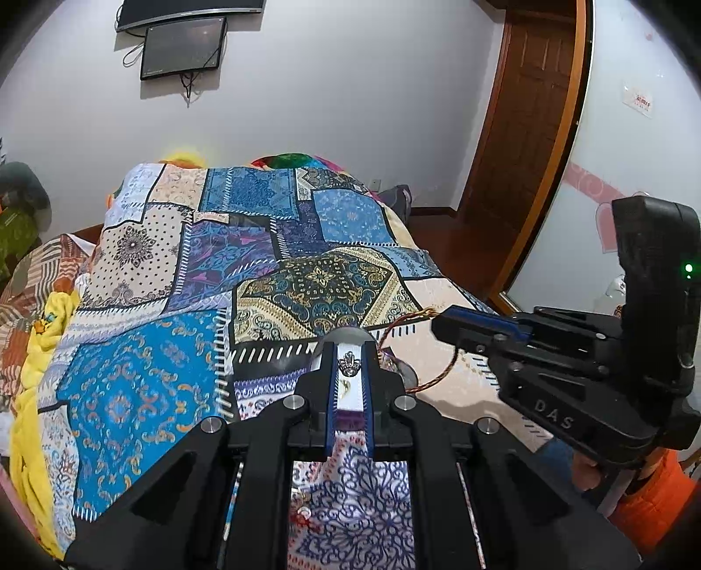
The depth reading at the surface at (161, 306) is 346 mm.
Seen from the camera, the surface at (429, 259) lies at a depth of 501 mm.
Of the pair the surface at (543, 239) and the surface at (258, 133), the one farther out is the surface at (258, 133).
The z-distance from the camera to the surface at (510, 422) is 213 mm.
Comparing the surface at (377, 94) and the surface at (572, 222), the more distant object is the surface at (377, 94).
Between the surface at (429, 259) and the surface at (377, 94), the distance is 1355 mm.
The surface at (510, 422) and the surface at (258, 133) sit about 1500 mm from each other.
